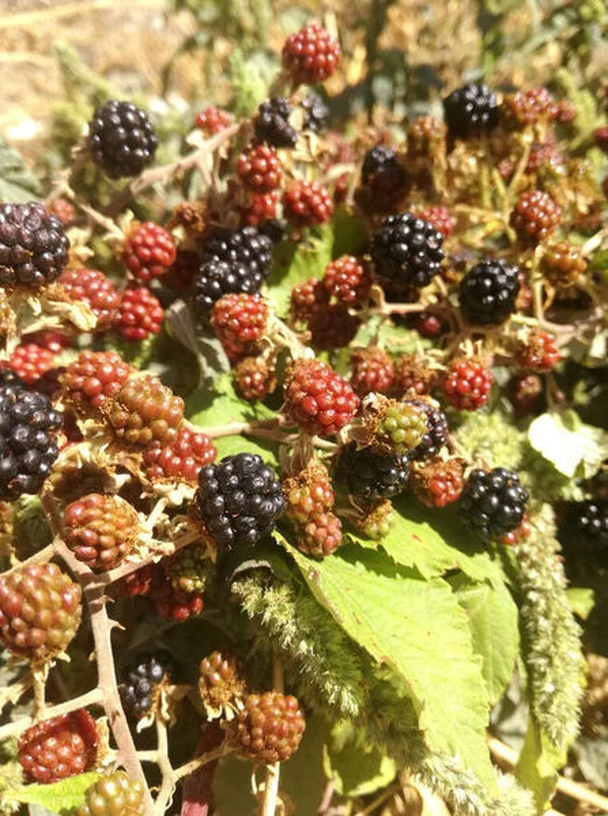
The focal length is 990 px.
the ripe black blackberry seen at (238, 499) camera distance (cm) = 17.2
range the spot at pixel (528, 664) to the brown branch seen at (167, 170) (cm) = 13.9
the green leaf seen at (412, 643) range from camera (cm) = 19.6
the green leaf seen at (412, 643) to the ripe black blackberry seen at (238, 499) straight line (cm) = 5.2
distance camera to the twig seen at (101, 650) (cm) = 17.6
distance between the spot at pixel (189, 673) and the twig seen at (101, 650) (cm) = 4.2
